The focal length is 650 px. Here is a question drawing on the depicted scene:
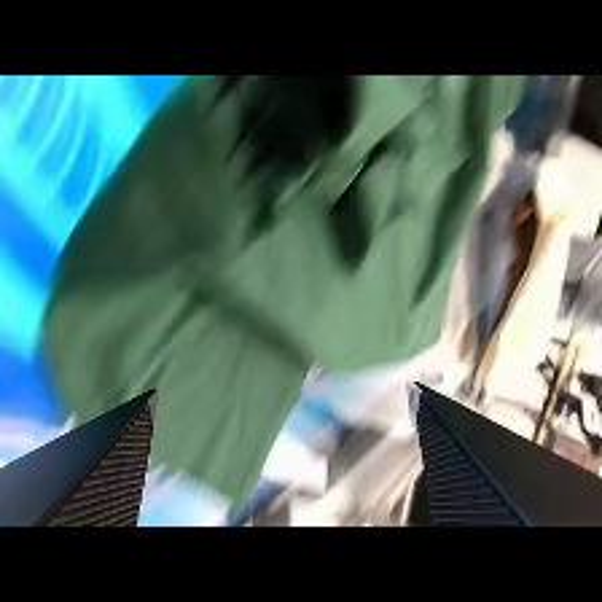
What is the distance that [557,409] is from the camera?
9.256ft

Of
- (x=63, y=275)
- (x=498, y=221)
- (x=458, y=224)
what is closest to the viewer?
(x=63, y=275)

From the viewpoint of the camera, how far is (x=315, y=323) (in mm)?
470

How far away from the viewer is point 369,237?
48.7 centimetres

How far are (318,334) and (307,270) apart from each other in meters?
0.07

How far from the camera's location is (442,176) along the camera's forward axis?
0.61 metres

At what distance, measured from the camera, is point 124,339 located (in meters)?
0.33

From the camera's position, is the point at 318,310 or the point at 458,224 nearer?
the point at 318,310

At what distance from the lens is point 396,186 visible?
20.46 inches

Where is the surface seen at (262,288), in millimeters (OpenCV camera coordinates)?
(-11, -14, 397)

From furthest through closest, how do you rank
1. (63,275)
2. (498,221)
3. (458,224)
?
(498,221), (458,224), (63,275)

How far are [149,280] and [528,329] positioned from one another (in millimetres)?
867

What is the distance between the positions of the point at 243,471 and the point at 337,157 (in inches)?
9.58

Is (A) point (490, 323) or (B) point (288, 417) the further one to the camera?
(A) point (490, 323)

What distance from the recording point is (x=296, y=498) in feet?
1.95

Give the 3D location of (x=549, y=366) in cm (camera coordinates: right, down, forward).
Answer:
(116.5, 24.0, 279.5)

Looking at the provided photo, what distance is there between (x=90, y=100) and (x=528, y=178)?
32.40 inches

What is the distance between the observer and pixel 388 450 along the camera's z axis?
0.79 m

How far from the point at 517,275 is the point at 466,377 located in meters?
0.18

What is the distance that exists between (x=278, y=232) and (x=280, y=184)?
0.03 m

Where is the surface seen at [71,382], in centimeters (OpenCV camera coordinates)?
(-10.3, 3.5, 31.8)

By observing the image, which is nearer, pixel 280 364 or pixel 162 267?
pixel 162 267

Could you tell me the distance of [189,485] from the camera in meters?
0.44
